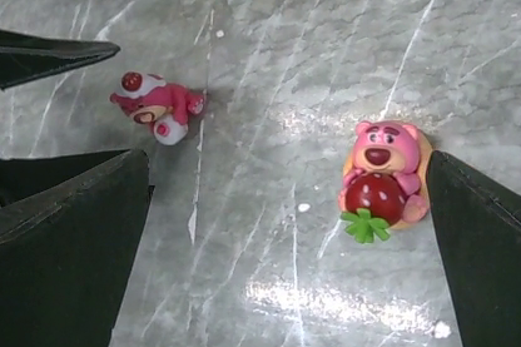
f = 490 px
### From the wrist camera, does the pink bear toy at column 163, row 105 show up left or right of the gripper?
Left.

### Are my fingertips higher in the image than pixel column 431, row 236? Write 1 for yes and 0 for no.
1.

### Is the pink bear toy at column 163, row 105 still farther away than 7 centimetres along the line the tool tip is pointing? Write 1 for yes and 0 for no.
1

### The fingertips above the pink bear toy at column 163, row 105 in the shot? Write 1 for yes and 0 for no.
0.

